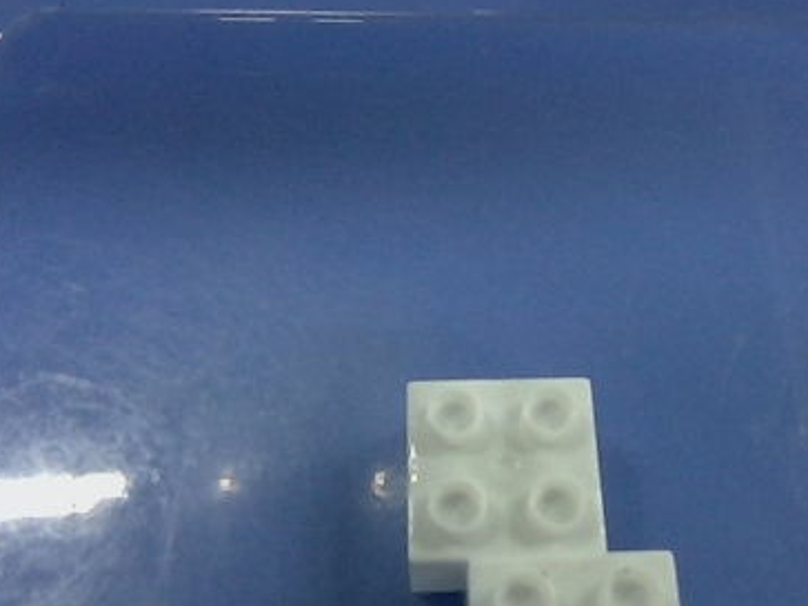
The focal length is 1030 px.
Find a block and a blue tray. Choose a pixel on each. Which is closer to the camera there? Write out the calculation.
Block: pixel (505, 462), depth ≈ 16.8 cm
Blue tray: pixel (198, 140), depth ≈ 22.2 cm
Depths: 16.8 < 22.2
Closer: block
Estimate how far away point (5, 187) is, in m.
0.214
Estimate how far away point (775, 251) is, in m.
0.216
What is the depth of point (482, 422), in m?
0.170
